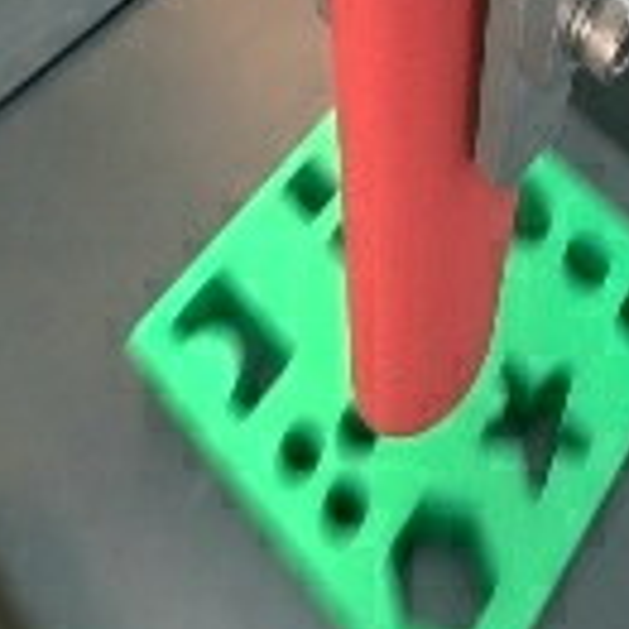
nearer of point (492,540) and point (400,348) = point (400,348)
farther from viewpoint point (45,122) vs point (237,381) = point (45,122)
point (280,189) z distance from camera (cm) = 44.8
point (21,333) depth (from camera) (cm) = 48.6
